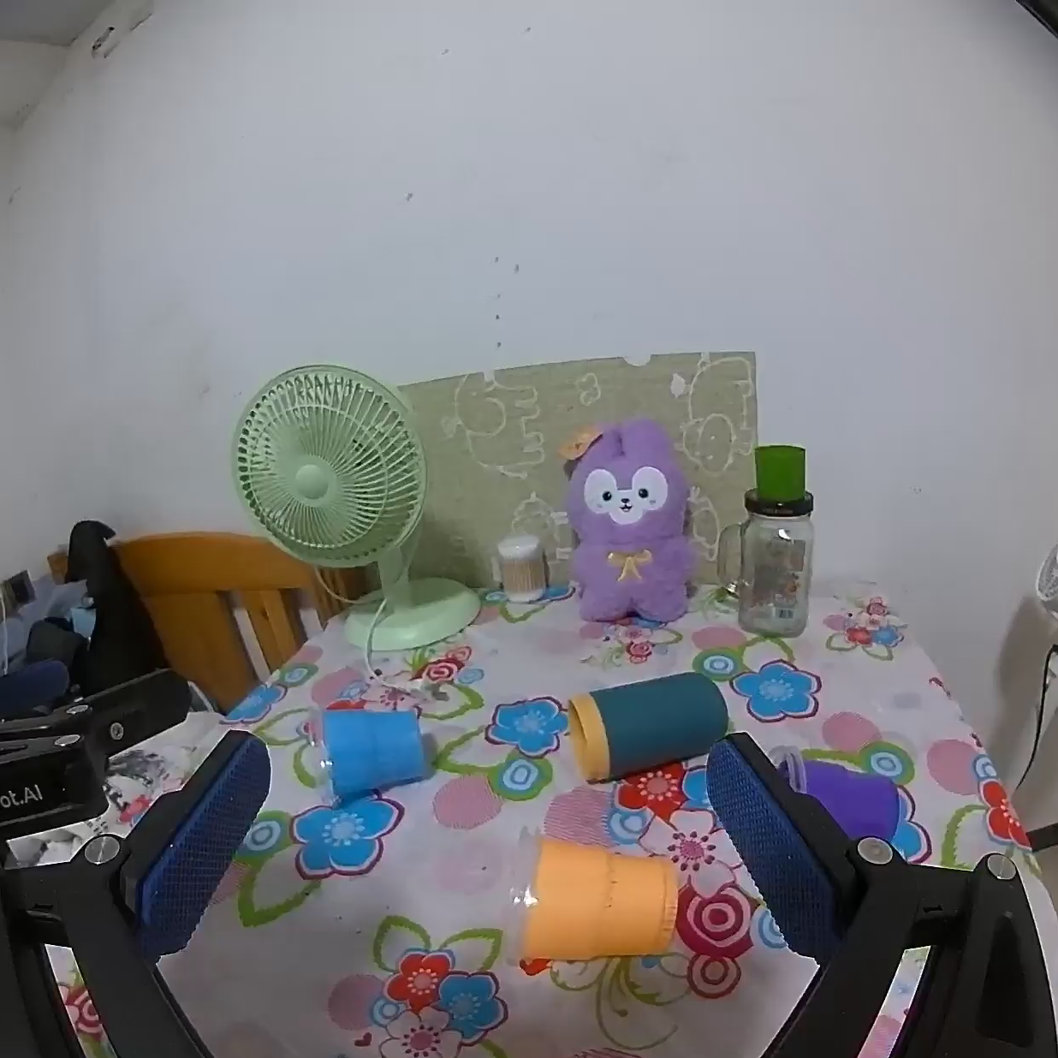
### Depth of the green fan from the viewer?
About 48.5 centimetres from the camera.

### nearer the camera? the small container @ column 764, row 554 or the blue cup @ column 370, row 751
The closer one is the blue cup.

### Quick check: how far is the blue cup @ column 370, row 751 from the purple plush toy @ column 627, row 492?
37.0 centimetres or so.

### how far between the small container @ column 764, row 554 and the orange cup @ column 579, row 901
I'd say 38.3 centimetres.

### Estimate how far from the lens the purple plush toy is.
About 54.6 centimetres.

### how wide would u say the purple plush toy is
About 12.4 centimetres across.

